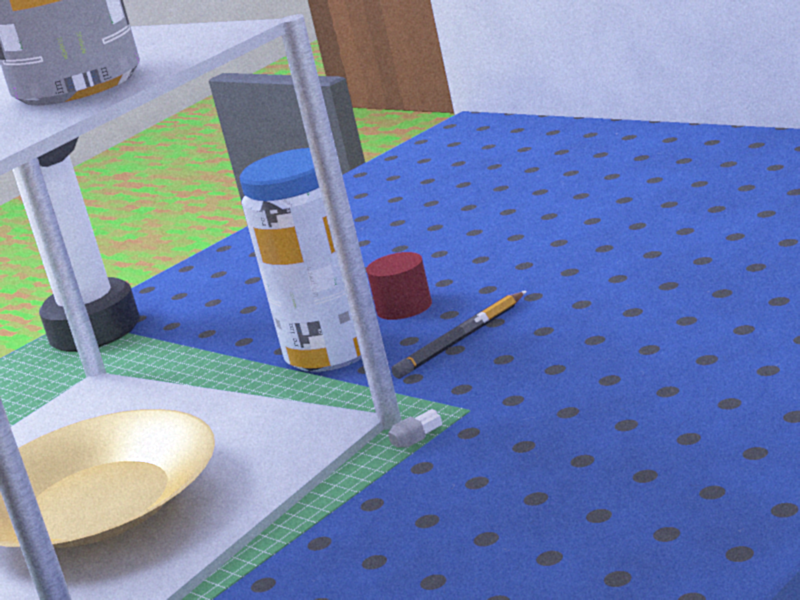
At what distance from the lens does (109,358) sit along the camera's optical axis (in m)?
1.237

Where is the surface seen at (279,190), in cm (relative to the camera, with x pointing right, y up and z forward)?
(-8.3, 7.5, 107.0)

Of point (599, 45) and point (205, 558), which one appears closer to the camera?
point (205, 558)

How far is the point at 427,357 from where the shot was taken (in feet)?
3.612

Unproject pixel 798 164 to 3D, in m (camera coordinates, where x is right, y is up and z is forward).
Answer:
(0.333, 0.113, 1.304)

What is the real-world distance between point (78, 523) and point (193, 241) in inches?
111.84

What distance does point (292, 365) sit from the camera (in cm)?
115.1

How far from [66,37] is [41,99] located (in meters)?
0.039

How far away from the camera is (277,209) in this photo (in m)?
1.074

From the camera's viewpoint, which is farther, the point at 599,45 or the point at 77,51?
the point at 599,45

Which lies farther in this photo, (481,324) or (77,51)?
(481,324)

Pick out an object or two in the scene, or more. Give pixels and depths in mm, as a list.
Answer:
- plug [413, 429]: 990 mm
- pencil [455, 335]: 1119 mm

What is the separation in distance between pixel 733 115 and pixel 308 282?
52.0 centimetres

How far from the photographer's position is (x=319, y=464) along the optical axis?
0.984m

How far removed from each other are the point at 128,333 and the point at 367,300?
35.4 cm

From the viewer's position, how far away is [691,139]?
1.419 metres

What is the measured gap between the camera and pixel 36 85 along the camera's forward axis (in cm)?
84.2

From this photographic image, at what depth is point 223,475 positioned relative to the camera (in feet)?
3.274
